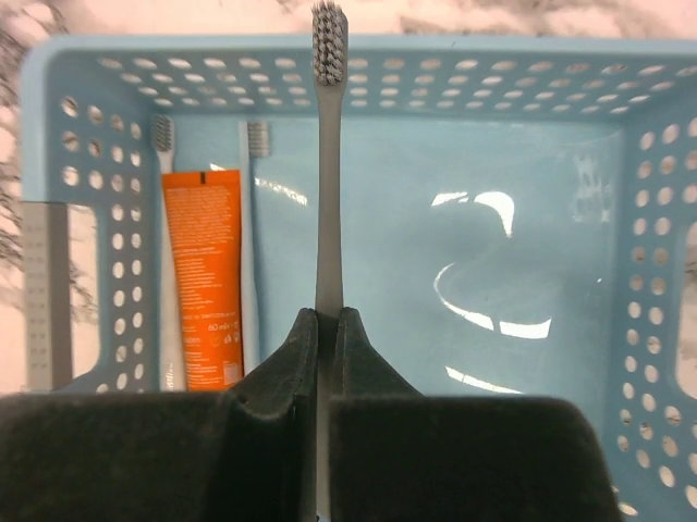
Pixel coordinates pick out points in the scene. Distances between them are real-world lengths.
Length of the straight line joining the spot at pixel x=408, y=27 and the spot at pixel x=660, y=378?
around 22.6 cm

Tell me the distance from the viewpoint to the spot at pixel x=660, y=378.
around 20.5 cm

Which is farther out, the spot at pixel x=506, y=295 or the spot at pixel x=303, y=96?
the spot at pixel x=506, y=295

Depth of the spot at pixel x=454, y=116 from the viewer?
around 23.6 cm

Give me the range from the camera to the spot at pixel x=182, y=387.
around 25.5 cm

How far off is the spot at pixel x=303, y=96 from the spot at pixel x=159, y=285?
around 13.8 cm

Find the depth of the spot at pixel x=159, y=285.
around 25.2 cm

